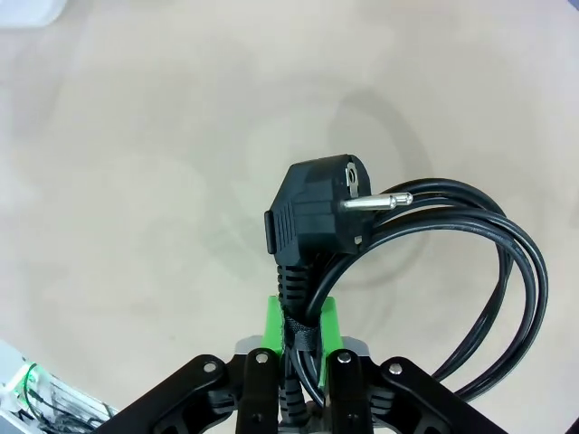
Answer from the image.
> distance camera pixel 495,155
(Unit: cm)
22.5 centimeters
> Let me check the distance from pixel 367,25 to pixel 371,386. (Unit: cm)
22.8 centimeters
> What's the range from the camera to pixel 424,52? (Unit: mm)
208 millimeters
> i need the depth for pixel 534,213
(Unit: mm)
235 millimeters
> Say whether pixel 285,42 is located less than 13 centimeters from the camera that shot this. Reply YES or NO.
NO
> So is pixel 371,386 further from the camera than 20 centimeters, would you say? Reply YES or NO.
NO
